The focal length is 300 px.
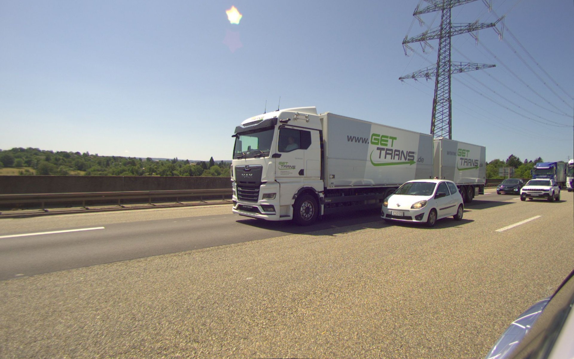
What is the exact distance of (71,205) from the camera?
12.5 metres

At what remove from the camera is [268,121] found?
29.9 ft

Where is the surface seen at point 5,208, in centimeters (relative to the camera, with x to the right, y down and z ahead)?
(-1089, 121, 1164)

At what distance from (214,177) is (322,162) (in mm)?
9226

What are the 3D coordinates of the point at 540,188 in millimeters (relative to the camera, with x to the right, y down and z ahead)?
(17311, 789, 19990)

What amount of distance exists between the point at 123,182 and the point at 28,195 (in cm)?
368

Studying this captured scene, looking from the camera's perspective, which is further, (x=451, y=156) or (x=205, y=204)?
(x=451, y=156)

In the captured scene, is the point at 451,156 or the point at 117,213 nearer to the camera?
the point at 117,213

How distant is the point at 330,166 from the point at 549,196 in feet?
61.8

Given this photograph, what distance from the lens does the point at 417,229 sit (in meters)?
8.73

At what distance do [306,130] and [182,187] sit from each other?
30.8ft

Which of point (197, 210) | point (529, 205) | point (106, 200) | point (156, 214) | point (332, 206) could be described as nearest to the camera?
point (332, 206)

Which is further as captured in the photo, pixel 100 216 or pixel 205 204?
pixel 205 204

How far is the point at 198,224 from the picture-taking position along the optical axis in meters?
9.19

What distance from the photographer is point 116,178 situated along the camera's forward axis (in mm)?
14114

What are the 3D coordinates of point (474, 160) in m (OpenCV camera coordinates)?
(12.03, -0.95, 18.67)

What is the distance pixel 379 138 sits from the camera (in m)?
12.0

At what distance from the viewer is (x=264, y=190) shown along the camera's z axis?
8857 millimetres

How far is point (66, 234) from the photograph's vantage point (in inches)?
303

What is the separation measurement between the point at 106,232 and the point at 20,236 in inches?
73.7

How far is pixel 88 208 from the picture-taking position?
12.4m

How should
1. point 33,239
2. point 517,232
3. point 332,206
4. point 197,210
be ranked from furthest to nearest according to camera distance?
point 197,210, point 332,206, point 517,232, point 33,239

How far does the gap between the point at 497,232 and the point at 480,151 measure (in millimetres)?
13672
